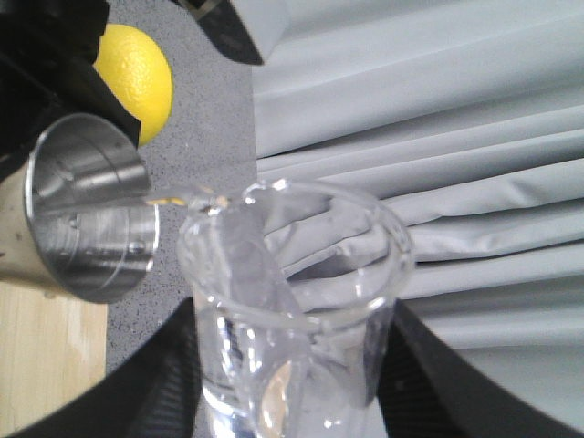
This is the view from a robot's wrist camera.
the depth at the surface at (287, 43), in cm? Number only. 73.1
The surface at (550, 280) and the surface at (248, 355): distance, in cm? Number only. 54.0
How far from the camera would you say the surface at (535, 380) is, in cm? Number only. 53.7
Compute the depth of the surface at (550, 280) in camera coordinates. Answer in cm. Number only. 53.2
